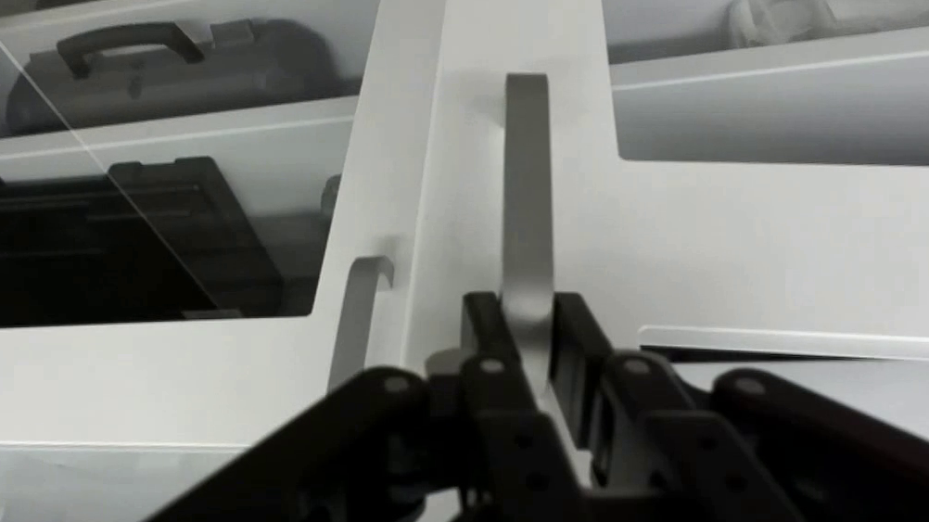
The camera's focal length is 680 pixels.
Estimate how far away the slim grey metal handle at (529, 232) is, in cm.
16.3
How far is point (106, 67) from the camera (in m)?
0.673
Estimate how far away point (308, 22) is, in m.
0.664
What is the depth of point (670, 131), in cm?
46.3
